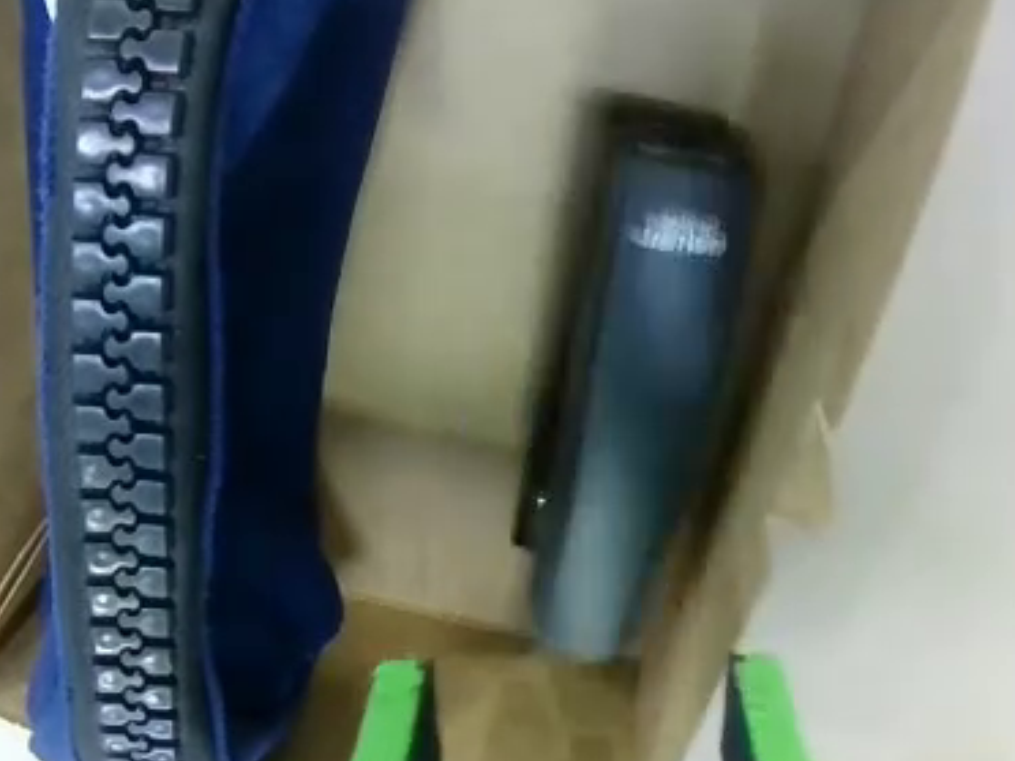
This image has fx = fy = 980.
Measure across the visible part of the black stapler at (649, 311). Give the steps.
Real size ≈ 12.7 cm
Opposite edges: (580, 655), (691, 110)
Apparent size = sqrt((691 - 580)^2 + (655 - 110)^2) = 556 px
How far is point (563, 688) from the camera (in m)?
0.265
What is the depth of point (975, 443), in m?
0.236
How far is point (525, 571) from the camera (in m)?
0.274
